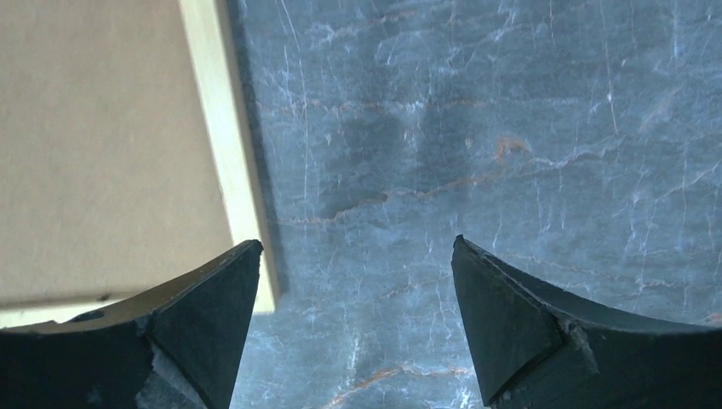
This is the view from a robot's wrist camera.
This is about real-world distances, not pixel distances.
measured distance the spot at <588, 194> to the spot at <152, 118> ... 9.2 inches
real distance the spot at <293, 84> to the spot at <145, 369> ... 5.8 inches
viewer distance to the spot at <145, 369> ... 2.7 inches
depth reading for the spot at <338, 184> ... 7.9 inches
